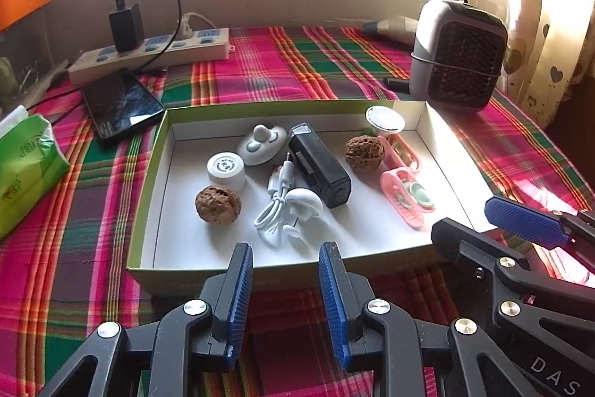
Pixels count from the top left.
Q: Before I do anything, I need to know how wide the walnut at (218, 203) is. Roughly is fine.
A: 3 centimeters
Q: what is distance between the shallow box at (153, 186) and the walnut at (218, 203)
Roughly is fine.
A: 5 centimeters
